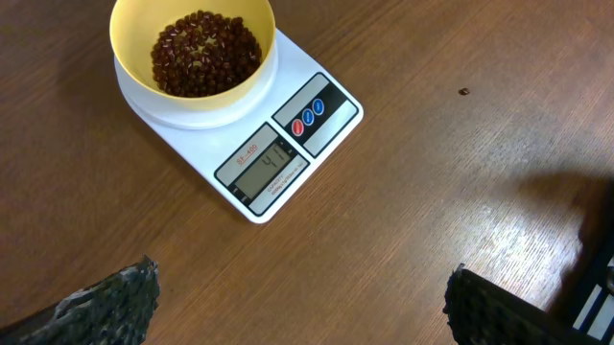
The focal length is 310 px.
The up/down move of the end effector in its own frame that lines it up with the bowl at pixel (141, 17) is 8 centimeters up.
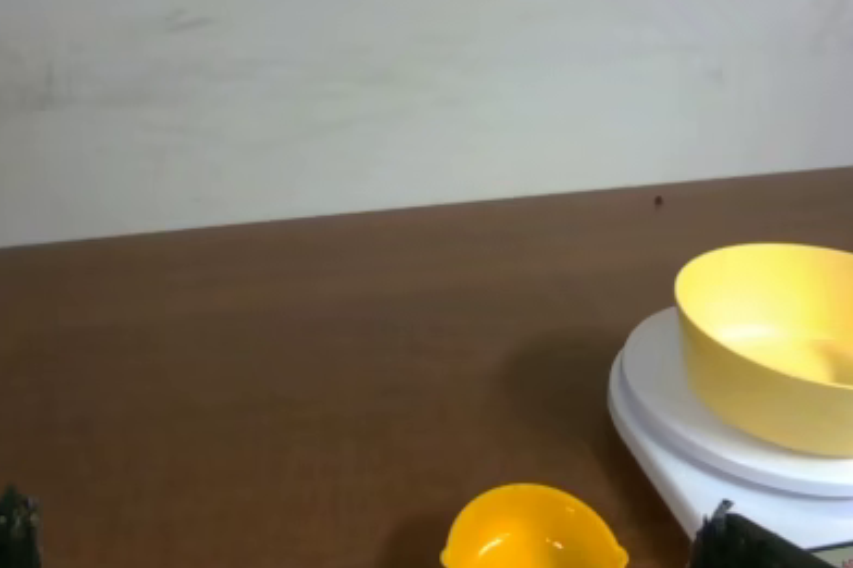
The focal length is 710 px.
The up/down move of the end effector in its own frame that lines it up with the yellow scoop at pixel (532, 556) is 14 centimeters down.
